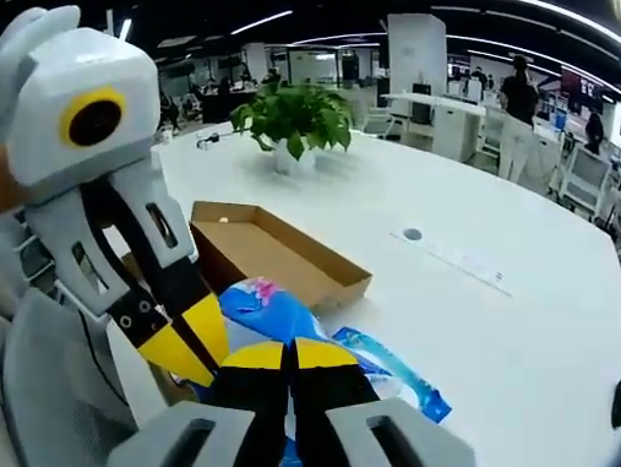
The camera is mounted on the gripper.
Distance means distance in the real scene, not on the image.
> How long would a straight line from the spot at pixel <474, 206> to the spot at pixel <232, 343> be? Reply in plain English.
The vector from the spot at pixel <474, 206> to the spot at pixel <232, 343> has a length of 70.6 centimeters.
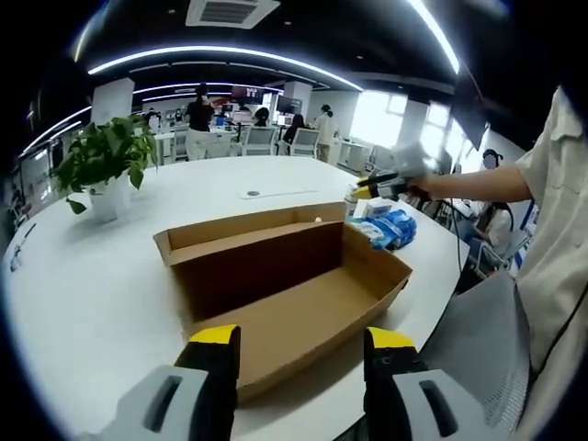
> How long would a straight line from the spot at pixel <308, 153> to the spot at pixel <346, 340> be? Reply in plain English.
The vector from the spot at pixel <308, 153> to the spot at pixel <346, 340> has a length of 326.4 centimeters.
